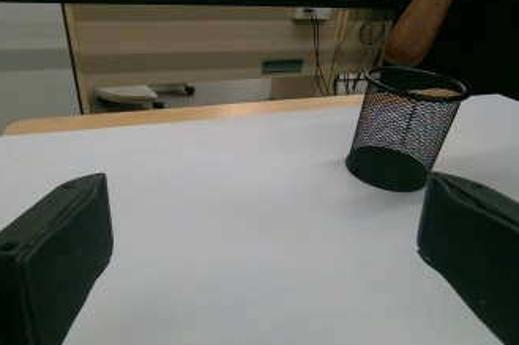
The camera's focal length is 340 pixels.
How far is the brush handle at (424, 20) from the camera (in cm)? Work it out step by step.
Actual span ≈ 2.6 cm
Edges: (407, 9), (438, 28)
Apparent span = √((438 − 407)² + (28 − 9)²) = 36 px
Distance from the camera = focal length × actual span / apparent span = 340 × 2.6 / 36 = 24.6 cm
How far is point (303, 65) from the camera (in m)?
1.635
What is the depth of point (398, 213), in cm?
30.1
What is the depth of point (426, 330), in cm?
20.4
